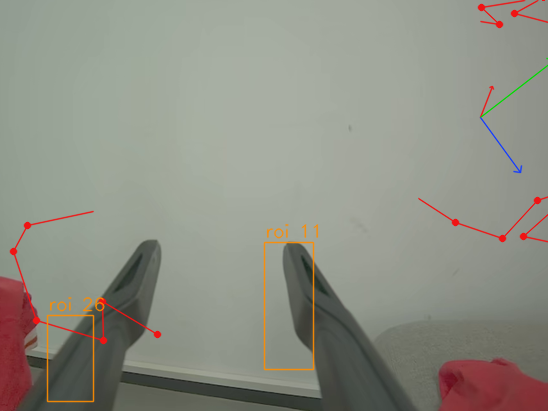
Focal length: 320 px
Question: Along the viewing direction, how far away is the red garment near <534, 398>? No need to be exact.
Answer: It's about 228 millimeters away.

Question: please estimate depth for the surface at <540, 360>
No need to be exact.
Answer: It's roughly 345 millimeters from the lens.

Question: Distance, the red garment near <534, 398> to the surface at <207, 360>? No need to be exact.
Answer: Close to 604 millimeters.

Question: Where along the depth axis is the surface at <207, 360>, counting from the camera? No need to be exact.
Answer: 675 millimeters.

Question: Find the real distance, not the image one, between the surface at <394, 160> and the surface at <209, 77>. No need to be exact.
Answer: About 331 millimeters, straight-line.

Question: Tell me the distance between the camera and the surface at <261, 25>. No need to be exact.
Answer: Approximately 501 millimeters.

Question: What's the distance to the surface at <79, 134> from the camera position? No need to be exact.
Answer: Roughly 569 millimeters from the viewpoint.

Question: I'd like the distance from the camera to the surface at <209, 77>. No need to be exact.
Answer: Close to 525 millimeters.

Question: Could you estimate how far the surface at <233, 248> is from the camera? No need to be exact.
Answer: About 596 millimeters.

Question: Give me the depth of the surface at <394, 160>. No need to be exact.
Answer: I'd estimate 532 millimeters.

